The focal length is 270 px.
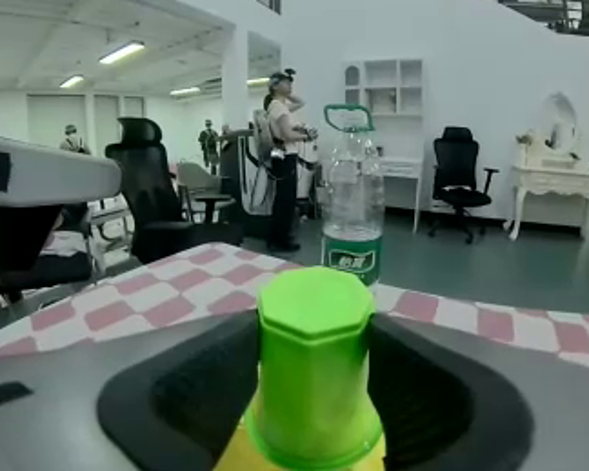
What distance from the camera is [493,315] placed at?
0.42 meters

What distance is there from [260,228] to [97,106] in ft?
16.66

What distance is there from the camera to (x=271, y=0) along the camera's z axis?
3106mm

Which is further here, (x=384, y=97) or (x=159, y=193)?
(x=384, y=97)

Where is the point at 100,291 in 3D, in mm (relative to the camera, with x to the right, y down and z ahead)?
(-391, 126, 510)

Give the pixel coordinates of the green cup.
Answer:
[315,382]

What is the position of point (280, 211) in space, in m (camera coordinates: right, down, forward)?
(-0.123, -0.206, 2.431)

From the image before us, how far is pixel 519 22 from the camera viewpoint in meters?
1.83

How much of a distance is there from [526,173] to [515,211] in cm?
48.0

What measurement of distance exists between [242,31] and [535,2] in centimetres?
472.3

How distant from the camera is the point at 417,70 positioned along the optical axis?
249.9 centimetres

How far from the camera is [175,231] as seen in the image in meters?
1.25

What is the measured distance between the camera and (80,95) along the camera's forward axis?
180.62 inches

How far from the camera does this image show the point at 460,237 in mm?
2590

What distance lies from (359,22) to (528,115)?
7.420ft

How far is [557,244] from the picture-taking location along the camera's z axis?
2172 mm

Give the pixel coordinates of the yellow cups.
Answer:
(242,468)

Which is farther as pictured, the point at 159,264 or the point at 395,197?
the point at 395,197
